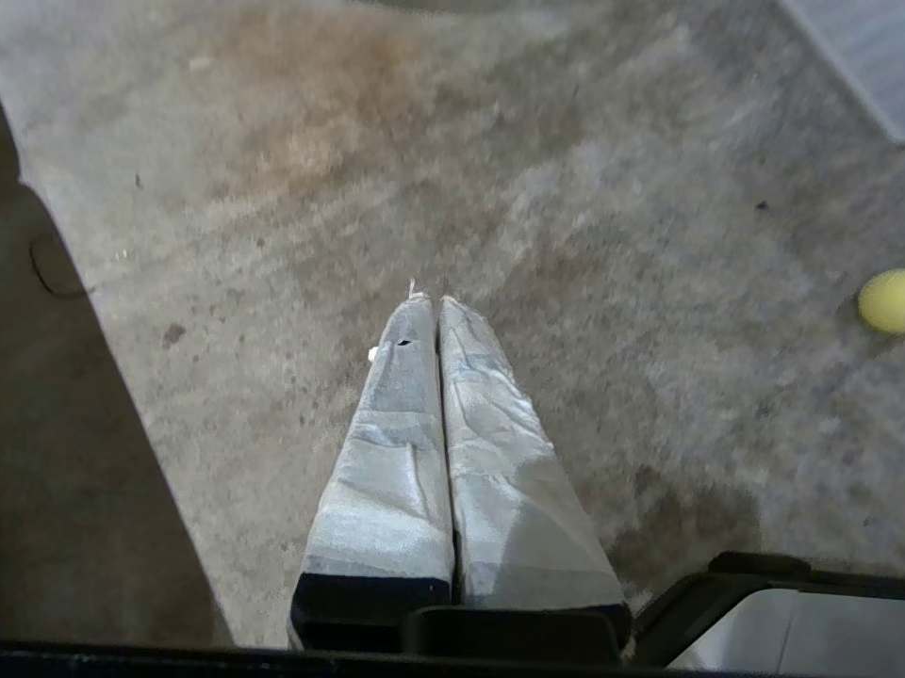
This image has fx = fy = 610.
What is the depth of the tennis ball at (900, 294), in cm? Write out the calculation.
True size ≈ 6.6 cm
Endpoints: (900, 269), (900, 333)
Size in pixels = 333 − 269 = 64 px
Distance = focal length × true size ÷ size in pixels = 610 × 6.6 ÷ 64 = 62.9 cm
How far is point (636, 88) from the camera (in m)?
0.731
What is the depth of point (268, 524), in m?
0.623
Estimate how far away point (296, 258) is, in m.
0.688
